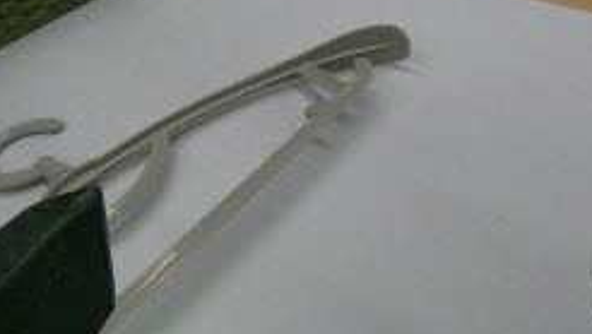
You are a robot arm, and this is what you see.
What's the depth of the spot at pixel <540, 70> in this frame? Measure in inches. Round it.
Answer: Depth: 13in.
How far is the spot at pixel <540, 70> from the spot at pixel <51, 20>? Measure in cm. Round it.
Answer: Best guess: 39cm.
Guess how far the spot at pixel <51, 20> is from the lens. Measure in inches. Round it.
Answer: Depth: 18in.
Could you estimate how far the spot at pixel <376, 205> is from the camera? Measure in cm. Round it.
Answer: Close to 27cm.
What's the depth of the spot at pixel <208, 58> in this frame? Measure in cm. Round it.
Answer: I'd estimate 39cm.
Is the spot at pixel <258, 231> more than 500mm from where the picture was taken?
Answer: no
